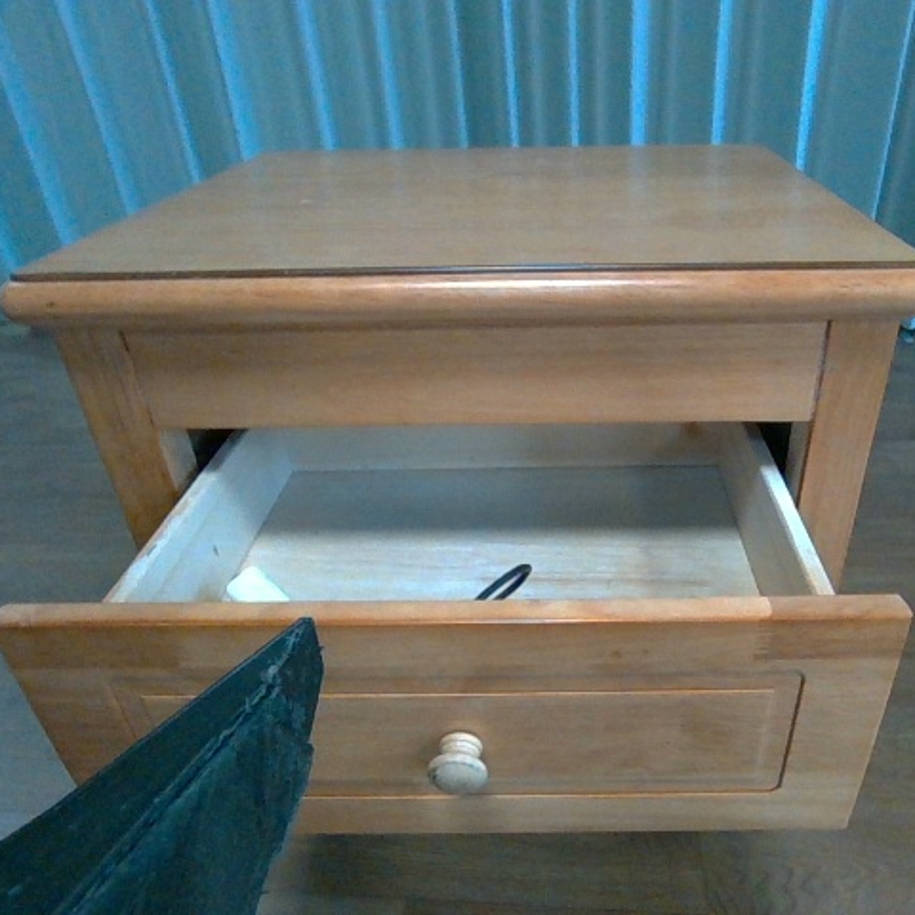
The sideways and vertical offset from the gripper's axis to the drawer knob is 52 mm to the left and 205 mm down.
